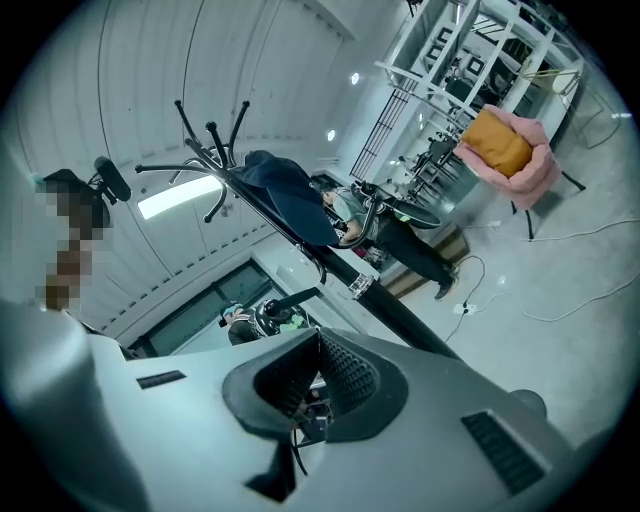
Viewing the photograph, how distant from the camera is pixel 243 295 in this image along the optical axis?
109.31 inches

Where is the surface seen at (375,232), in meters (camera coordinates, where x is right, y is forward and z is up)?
(0.525, 1.363, 0.210)

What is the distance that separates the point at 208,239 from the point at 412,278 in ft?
11.070

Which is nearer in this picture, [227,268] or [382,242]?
[382,242]

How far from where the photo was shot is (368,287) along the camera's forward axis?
0.798 ft

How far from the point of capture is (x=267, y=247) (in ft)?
10.425

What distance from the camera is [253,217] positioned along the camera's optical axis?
9.361 feet

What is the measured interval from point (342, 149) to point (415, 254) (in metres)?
7.504

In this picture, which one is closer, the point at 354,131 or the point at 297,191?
the point at 297,191

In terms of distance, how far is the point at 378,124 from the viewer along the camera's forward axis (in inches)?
205.72

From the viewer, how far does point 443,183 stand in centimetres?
278.5

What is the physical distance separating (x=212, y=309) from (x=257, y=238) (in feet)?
5.610

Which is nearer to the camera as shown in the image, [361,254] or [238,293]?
[238,293]

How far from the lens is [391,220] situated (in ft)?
4.196

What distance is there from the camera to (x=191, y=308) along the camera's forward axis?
223.3 cm

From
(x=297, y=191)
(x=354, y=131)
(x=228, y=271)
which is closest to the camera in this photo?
(x=297, y=191)

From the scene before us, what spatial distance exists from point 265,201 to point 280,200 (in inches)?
3.04

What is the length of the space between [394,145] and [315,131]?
514.7 centimetres

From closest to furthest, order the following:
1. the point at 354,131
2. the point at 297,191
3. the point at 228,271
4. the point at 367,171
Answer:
the point at 297,191 → the point at 228,271 → the point at 354,131 → the point at 367,171

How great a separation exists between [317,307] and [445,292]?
190.2 centimetres

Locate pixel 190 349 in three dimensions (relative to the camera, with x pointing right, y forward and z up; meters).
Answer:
(-2.186, 1.840, -1.607)

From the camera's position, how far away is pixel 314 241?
238 mm

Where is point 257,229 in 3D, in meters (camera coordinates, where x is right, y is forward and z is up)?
(-1.400, 3.248, 0.572)
